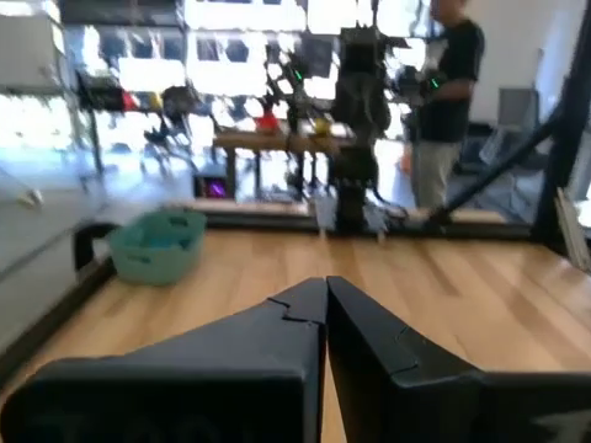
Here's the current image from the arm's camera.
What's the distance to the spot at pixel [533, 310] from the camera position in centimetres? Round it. About 53 cm.
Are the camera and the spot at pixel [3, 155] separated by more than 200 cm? Yes.
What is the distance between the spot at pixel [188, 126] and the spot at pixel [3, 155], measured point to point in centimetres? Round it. About 203 cm.
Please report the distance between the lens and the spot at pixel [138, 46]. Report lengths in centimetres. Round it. About 423 cm.
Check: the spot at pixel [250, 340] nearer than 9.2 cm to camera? Yes.
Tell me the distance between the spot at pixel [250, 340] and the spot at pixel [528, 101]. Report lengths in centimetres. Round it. About 439 cm.
